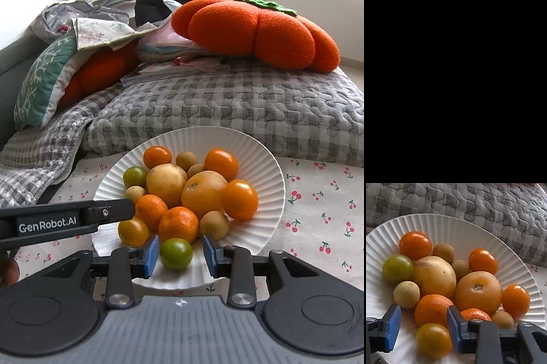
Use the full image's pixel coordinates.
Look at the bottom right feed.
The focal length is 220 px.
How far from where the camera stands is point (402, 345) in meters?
0.173

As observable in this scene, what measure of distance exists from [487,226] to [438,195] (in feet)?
0.267

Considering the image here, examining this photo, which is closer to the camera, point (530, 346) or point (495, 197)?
point (530, 346)

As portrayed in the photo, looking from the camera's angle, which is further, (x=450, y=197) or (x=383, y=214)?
(x=450, y=197)

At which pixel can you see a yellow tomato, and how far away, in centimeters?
(434, 340), 17.0 centimeters

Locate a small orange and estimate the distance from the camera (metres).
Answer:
(434,308), 0.191 metres

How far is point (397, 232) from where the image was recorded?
0.239 metres

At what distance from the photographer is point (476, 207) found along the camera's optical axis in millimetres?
309

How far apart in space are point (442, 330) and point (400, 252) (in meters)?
0.098

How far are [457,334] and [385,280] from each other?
12.3cm

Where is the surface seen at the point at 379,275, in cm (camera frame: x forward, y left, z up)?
(20.5, 7.3, -0.2)

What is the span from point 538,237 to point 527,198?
0.079m

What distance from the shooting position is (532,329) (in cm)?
9.5

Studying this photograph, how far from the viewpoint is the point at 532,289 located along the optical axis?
26.4cm

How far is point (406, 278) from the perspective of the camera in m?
0.204

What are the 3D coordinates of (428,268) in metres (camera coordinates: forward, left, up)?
(0.214, 0.027, 0.005)

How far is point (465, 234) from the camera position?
285mm

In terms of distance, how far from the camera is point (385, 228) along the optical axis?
23.1 centimetres

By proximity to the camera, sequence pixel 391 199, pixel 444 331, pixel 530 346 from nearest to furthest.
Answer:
1. pixel 530 346
2. pixel 444 331
3. pixel 391 199
